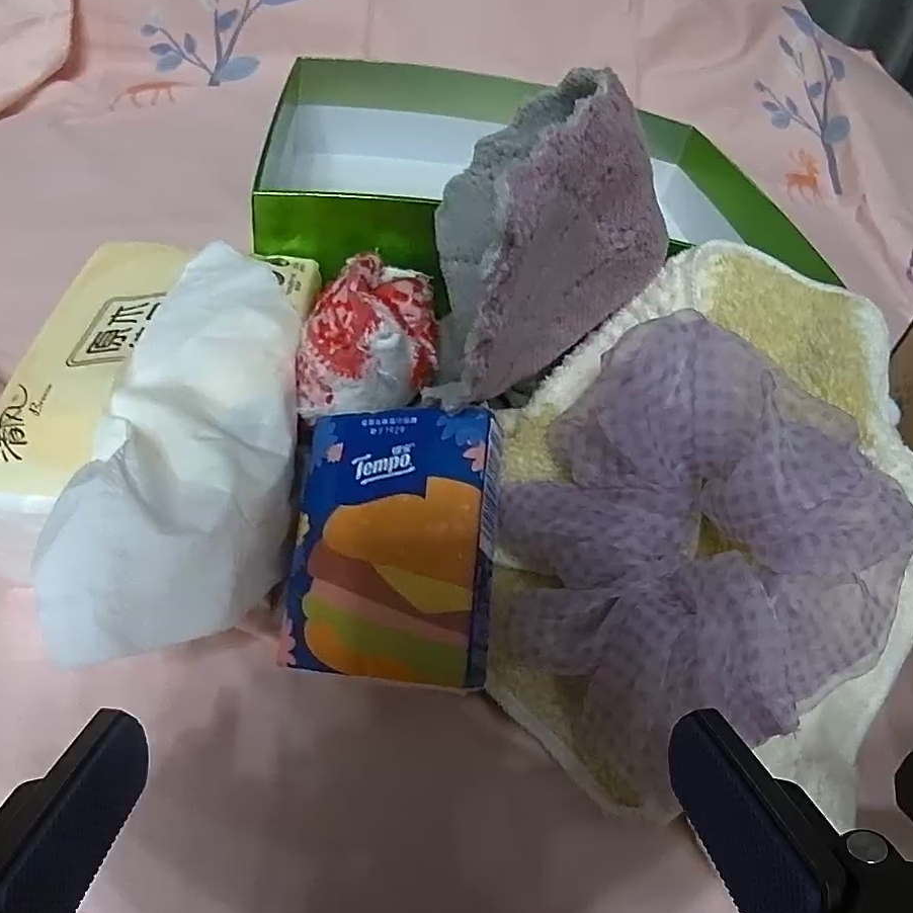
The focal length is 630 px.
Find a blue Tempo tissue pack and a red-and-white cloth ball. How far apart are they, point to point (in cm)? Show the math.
Blue Tempo tissue pack: pixel (397, 550), depth ≈ 15.1 cm
Red-and-white cloth ball: pixel (370, 342), depth ≈ 16.0 cm
Offset in the image plane ≈ 5.5 cm
Depth offset = 16.0 - 15.1 = 0.9 cm
Total distance = sqrt(offset in the image plane^2 + depth offset^2) = sqrt(5.5^2 + 0.9^2) = 5.6 cm
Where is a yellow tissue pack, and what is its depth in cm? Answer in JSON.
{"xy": [61, 386], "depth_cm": 14.7}
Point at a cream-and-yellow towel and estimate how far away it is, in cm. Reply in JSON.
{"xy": [802, 327], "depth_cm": 15.7}
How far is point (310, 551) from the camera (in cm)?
16.0
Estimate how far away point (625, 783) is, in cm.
14.1
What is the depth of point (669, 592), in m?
0.142
